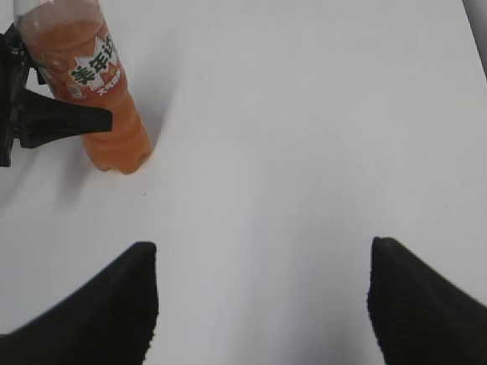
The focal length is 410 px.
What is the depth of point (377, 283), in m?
0.11
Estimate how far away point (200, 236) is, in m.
0.40
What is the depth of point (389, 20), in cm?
57.6
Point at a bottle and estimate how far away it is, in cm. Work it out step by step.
Pixel: (64, 33)
Edges: (53, 94), (123, 67)
Size in pixels = √((123 − 53)² + (94 − 67)²) = 75 px
Actual size ≈ 5.6 cm
Depth = focal length × actual size / size in pixels = 410 × 5.6 / 75 = 30.6 cm
